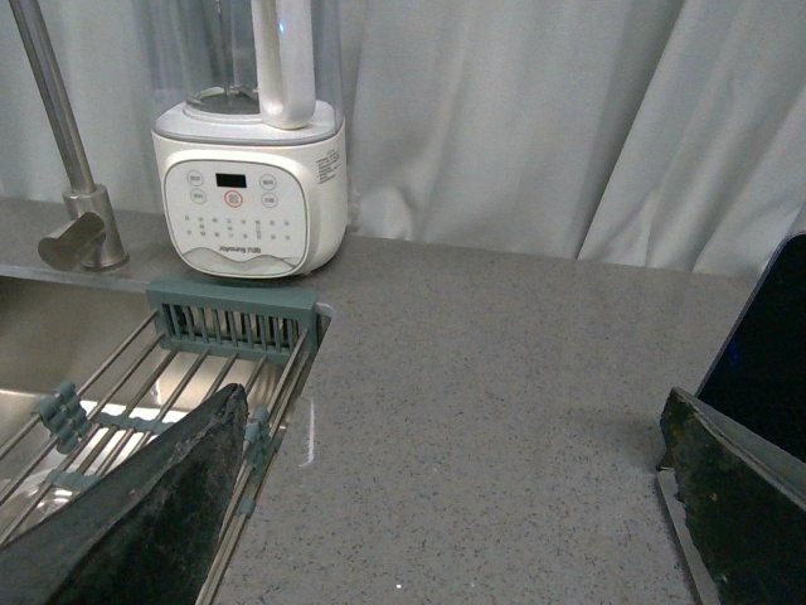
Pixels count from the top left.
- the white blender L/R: left
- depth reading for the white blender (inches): 19.3
